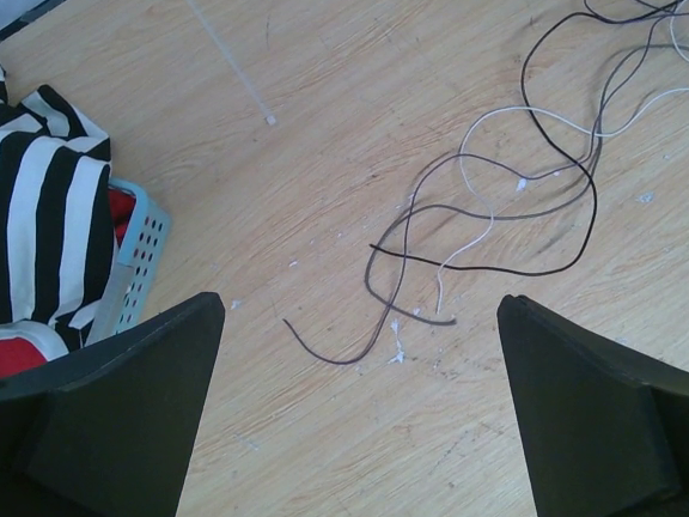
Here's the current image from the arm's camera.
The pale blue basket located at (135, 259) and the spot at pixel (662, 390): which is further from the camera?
the pale blue basket located at (135, 259)
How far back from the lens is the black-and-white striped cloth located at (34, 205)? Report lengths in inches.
14.4in
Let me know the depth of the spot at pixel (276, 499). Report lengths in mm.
421mm
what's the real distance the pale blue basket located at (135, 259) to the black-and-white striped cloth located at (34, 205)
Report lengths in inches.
3.4in
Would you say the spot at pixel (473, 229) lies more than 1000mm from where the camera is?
no
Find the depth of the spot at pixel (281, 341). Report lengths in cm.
44.2cm
